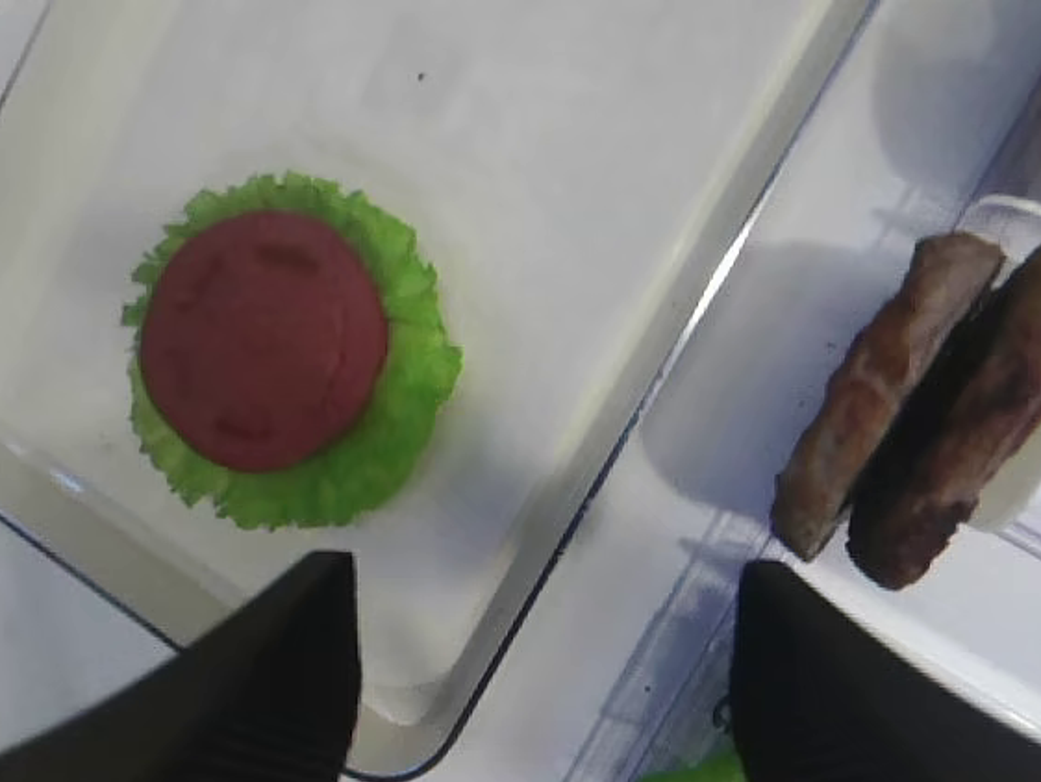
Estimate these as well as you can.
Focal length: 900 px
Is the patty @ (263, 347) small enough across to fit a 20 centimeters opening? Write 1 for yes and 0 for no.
1

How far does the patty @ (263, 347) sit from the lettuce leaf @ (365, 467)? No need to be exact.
5 centimeters

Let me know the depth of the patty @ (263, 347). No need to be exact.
29 centimeters

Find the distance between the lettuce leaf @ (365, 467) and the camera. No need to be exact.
29 centimeters

